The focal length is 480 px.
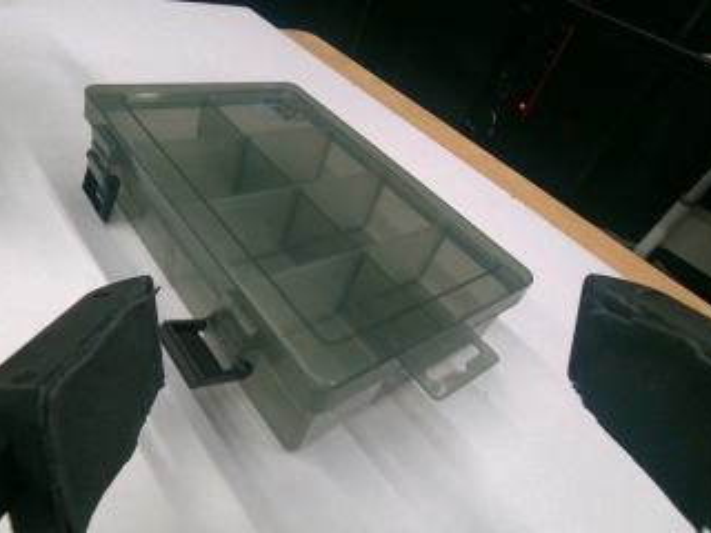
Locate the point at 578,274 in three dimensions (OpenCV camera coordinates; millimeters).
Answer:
(153, 5, 342)

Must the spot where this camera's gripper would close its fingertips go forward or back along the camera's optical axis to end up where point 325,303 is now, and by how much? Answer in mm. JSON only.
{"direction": "forward", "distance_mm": 60}

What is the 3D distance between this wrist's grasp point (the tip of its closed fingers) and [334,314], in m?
0.06

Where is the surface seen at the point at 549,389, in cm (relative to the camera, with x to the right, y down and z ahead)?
(9.6, 6.1, 24.6)

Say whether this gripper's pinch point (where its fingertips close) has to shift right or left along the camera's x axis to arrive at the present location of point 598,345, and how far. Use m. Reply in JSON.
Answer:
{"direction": "right", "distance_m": 0.042}

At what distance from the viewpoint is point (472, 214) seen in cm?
35.7

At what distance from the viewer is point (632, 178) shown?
5.143 feet

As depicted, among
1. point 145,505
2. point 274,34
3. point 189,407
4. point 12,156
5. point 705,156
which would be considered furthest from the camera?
point 705,156

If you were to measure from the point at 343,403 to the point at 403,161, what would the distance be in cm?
26.8

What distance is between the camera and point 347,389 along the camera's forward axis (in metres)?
0.15

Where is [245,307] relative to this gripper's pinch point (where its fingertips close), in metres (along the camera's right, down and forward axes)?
(-0.038, 0.007, 0.048)

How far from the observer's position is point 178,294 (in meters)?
0.21

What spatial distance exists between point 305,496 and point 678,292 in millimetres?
382

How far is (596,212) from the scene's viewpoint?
1681 millimetres

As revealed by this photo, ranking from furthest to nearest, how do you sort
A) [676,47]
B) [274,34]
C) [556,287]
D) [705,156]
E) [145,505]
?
[705,156]
[676,47]
[274,34]
[556,287]
[145,505]

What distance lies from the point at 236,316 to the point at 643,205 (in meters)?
1.68

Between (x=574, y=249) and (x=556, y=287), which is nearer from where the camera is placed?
(x=556, y=287)

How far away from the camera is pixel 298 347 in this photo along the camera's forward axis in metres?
0.15

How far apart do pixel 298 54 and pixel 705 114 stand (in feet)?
4.47

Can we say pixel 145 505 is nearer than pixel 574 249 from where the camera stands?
Yes

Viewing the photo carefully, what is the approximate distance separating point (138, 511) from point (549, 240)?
320mm

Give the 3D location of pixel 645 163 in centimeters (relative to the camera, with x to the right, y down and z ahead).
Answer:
(88.0, -31.5, 153.0)

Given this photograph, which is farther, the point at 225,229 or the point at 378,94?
the point at 378,94

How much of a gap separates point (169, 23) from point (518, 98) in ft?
5.59

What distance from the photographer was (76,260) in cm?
20.5

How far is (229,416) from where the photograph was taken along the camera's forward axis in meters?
0.18

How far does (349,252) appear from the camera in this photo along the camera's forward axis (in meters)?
0.20
